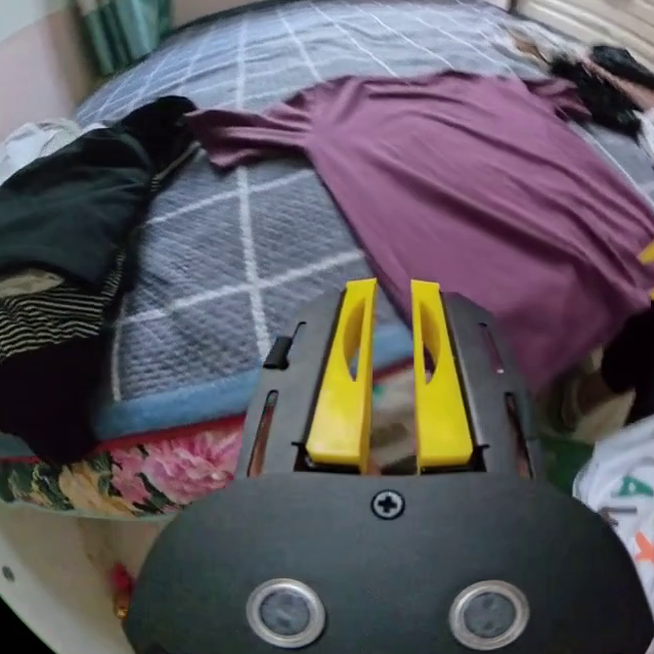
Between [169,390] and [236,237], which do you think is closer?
[169,390]

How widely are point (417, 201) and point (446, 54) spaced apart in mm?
688

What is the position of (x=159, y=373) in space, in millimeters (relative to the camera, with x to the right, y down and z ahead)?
(-180, 53, 287)

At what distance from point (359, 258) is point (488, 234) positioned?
6.43 inches

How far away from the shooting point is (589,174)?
0.319m

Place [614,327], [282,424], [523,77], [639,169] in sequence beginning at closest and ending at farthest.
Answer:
1. [282,424]
2. [614,327]
3. [639,169]
4. [523,77]

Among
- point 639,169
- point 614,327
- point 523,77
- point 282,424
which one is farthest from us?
point 523,77

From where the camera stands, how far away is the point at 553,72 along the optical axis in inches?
18.61

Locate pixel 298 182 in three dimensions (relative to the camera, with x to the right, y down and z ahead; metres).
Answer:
(-0.046, -0.195, 0.367)

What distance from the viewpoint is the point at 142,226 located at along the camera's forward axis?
14.90 inches

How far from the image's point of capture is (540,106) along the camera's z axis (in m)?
0.382

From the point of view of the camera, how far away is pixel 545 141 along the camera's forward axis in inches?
13.93

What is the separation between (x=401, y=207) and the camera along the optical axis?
329mm

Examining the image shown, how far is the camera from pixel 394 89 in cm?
44.5

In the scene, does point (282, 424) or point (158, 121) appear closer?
point (282, 424)

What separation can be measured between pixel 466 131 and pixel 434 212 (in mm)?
228

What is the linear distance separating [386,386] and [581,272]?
0.922ft

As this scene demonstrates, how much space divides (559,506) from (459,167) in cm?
43.4

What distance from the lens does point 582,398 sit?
1.707 feet

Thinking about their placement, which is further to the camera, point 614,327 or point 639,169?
point 639,169

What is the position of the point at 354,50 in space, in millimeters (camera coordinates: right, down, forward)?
(32, -781, 580)

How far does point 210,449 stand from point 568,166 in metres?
0.654

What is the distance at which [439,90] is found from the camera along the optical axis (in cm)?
44.7
